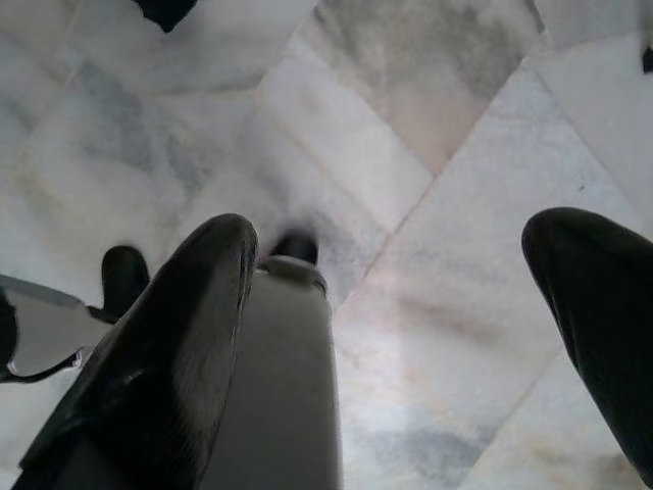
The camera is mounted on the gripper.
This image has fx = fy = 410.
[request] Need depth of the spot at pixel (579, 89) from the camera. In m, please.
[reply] It's roughly 0.631 m from the lens.
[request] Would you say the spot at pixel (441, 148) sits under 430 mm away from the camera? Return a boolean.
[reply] false
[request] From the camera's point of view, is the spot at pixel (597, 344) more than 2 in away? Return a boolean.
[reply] true
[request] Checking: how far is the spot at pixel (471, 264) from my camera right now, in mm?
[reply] Somewhere near 628 mm.
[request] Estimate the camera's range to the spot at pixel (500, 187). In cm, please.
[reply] 62.7 cm or so.
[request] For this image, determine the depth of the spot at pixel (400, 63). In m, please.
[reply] About 0.625 m from the camera.
